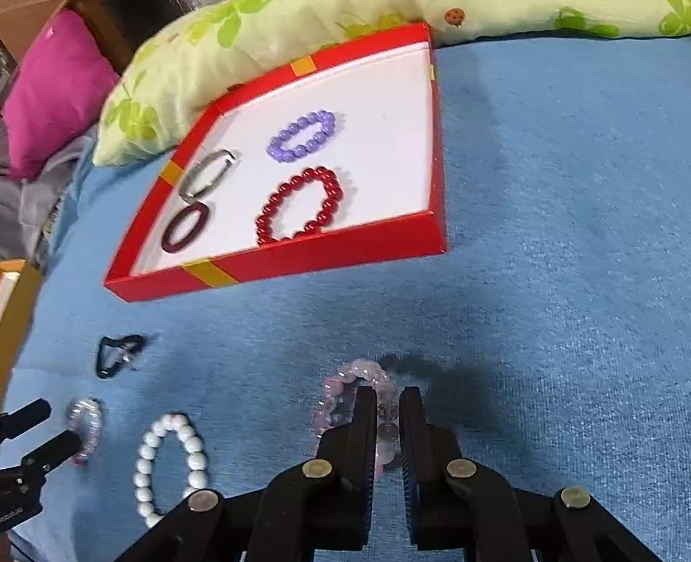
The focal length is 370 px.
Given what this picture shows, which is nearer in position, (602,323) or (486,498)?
(486,498)

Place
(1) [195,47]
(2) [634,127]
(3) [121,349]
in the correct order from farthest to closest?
(1) [195,47], (3) [121,349], (2) [634,127]

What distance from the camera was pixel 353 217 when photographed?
0.208 metres

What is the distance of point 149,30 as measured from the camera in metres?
0.770

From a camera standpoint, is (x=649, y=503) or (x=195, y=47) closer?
(x=649, y=503)

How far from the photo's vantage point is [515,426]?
0.116 m

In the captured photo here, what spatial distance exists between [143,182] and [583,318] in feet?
1.689

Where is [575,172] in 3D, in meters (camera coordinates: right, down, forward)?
(0.125, -0.062, 0.169)

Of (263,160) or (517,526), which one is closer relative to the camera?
(517,526)

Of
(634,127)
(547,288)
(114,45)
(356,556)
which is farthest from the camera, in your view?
(114,45)

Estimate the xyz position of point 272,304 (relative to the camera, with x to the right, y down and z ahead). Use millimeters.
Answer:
(-40, 13, 200)

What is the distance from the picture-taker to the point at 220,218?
0.884 ft

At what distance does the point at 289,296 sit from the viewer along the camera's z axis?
0.198m

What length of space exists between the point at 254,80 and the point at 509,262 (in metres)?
0.352

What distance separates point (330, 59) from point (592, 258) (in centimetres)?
32.2

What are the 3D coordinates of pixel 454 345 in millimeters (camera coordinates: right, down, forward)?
(44, 26, 145)

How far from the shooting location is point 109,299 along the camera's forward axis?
303 millimetres

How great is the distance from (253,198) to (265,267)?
8.5 centimetres

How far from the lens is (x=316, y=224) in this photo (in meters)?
0.209

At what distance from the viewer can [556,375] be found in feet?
0.394

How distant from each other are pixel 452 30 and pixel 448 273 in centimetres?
26.3

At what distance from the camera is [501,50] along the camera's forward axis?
269mm

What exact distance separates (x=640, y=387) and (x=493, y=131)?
0.176m
